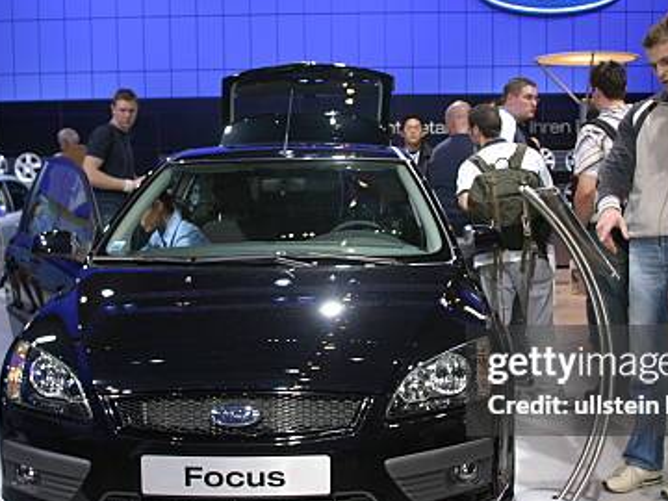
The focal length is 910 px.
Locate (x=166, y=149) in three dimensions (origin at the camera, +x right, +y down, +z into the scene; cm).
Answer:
(-208, -125, 1134)

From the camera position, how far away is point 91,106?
37.2 feet

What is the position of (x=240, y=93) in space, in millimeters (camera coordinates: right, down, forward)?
(-549, -920, 5353)

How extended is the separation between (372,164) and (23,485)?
1.66 metres

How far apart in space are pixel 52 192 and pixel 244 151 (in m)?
1.20

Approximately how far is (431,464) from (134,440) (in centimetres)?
72

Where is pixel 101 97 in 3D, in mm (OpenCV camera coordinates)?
(-2875, -1892, 11335)

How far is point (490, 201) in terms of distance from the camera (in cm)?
412

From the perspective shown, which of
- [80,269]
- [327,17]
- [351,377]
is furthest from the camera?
[327,17]

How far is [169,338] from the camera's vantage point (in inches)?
93.1

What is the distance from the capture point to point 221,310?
2.49 m

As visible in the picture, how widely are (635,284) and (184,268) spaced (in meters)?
1.59

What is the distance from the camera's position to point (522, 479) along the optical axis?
3.44 meters

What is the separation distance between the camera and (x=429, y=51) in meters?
10.8

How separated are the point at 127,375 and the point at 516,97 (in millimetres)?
3095

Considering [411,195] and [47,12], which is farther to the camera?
[47,12]

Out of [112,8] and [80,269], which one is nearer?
[80,269]

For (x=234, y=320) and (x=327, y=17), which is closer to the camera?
(x=234, y=320)

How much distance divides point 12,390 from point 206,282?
0.61m

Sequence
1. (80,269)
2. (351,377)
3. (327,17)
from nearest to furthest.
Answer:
1. (351,377)
2. (80,269)
3. (327,17)

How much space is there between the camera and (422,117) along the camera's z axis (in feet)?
35.8

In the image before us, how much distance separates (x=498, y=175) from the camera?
162 inches

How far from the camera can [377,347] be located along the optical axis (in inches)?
90.4
